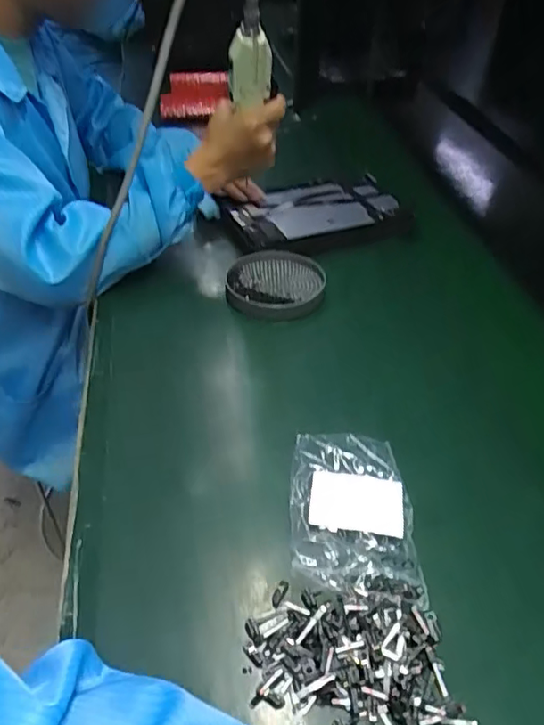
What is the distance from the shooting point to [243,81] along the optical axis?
2.118 ft

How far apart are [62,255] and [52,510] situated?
74.5 cm

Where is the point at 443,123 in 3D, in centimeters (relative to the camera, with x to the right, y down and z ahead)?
(39.5, -55.1, 132.7)

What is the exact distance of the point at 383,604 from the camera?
0.386 m

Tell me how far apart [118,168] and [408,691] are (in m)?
0.865

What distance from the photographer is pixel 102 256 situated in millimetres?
622

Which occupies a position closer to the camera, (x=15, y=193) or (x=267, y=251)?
(x=15, y=193)

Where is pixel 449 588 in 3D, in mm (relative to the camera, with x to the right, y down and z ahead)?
(125, 160, 408)

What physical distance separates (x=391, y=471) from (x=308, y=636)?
5.95 inches

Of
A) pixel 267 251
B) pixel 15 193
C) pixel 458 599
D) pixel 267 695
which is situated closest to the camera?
pixel 267 695

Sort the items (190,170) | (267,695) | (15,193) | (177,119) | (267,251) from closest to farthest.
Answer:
1. (267,695)
2. (15,193)
3. (190,170)
4. (267,251)
5. (177,119)

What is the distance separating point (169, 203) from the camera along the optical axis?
64.7 centimetres

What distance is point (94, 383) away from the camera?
55.9 centimetres

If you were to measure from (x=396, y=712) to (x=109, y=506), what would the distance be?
0.812 feet

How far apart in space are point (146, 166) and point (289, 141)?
591 mm

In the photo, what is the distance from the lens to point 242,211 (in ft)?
2.535

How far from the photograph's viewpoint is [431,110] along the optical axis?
1305 mm

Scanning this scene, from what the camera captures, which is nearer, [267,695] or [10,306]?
[267,695]

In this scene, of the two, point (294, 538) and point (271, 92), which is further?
point (271, 92)

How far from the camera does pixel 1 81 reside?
62.9cm

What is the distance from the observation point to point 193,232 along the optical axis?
697 mm

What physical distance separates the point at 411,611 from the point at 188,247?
47.9cm
